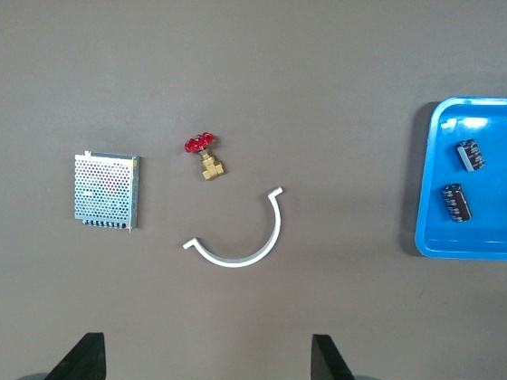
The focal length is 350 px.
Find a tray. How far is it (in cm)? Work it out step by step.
Location: (445, 241)
Opposite edges: (465, 97), (465, 259)
Apparent span = 259 - 97 = 162 px
Actual span ≈ 26.7 cm
Depth = focal length × actual span / apparent span = 350 × 26.7 / 162 = 57.7 cm
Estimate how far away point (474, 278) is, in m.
0.633
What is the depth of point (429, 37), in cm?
55.9
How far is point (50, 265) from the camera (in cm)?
66.2
